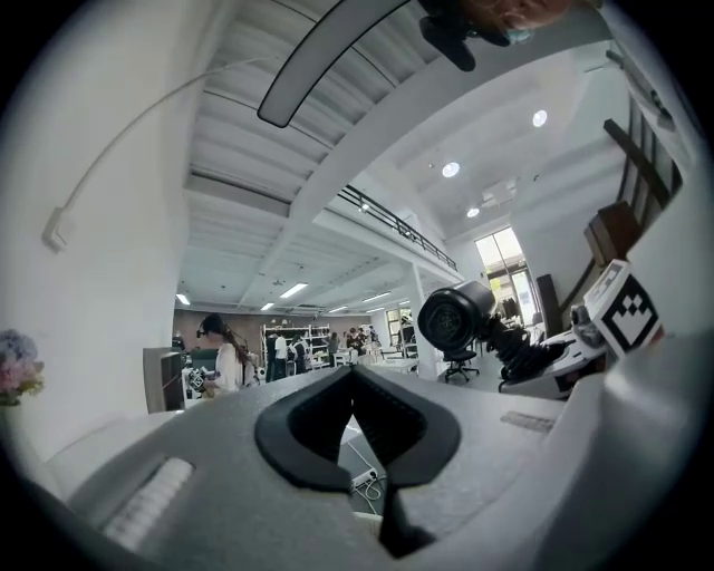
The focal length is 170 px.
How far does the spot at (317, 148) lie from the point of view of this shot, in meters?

Somewhere near 1.201m.

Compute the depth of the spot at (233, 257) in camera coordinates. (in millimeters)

It's roughly 2611mm from the lens.

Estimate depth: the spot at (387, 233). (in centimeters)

Depth: 272.9cm.

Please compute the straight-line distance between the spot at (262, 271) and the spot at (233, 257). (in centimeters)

My estimate is 59.1cm.

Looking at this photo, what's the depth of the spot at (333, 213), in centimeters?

Its depth is about 205.0cm.

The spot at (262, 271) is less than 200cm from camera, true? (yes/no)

No

